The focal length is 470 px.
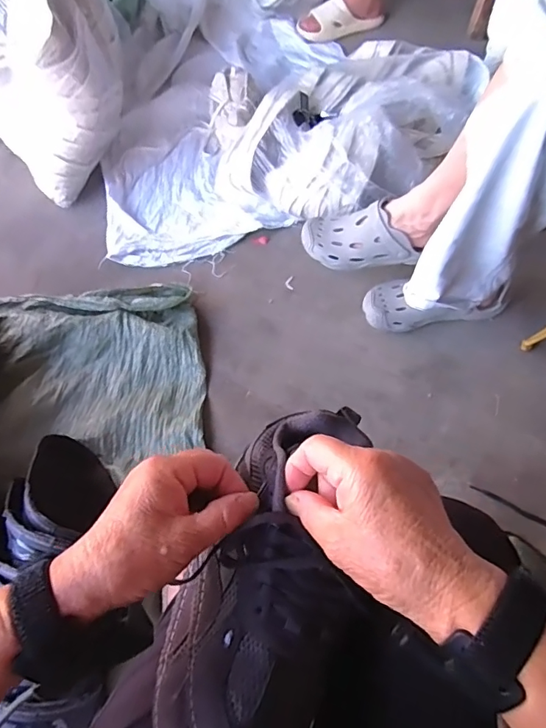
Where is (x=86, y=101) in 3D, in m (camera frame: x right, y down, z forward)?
(-0.409, -0.574, 1.037)

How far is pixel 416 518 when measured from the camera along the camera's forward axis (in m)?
0.248

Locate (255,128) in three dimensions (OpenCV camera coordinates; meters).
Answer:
(-0.038, -0.499, 1.006)

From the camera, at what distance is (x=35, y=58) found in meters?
0.961

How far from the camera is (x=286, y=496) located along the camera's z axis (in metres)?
0.312

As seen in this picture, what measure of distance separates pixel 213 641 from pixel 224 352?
63.5cm

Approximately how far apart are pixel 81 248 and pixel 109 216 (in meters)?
0.099

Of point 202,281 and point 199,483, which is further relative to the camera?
point 202,281

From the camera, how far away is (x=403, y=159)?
0.936 meters

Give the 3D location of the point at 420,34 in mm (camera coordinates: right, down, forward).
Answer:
(456, -1021, 1469)

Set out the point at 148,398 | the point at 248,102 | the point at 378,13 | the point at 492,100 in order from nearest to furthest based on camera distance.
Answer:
1. the point at 492,100
2. the point at 148,398
3. the point at 248,102
4. the point at 378,13

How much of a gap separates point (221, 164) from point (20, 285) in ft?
1.696

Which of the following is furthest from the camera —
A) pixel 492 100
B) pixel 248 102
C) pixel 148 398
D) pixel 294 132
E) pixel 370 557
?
pixel 248 102

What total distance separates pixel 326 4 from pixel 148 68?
1.851 ft

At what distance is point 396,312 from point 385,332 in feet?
0.183

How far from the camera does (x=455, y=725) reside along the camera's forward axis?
0.312m

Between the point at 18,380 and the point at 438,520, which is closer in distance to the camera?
the point at 438,520

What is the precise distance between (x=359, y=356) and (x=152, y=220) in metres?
0.572

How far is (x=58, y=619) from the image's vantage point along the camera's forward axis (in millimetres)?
252

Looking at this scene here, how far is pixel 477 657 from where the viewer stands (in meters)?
0.217

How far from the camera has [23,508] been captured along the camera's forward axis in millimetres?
646

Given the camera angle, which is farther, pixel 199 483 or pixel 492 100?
pixel 492 100

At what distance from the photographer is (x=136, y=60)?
137.1cm
